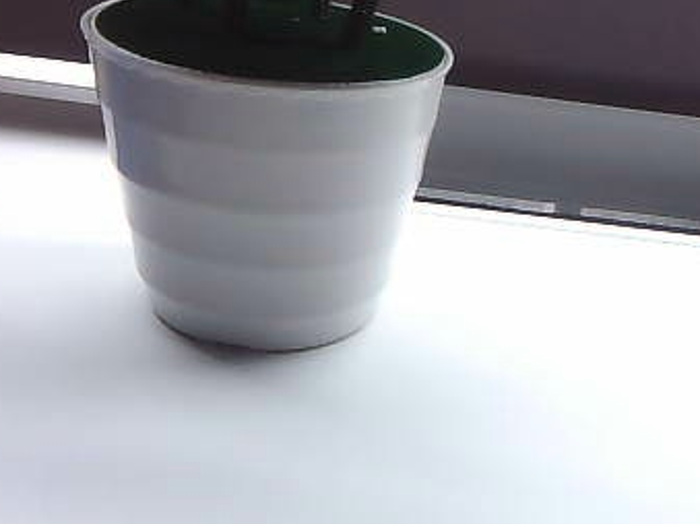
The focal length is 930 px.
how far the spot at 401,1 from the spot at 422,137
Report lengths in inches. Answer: 11.9 inches.
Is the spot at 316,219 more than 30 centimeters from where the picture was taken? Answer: Yes.
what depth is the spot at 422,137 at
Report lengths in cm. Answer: 42.6 centimeters.
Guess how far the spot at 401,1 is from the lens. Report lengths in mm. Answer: 695 millimeters.
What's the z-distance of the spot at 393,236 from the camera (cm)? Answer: 44.9 centimeters.
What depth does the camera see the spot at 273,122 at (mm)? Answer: 378 millimeters.
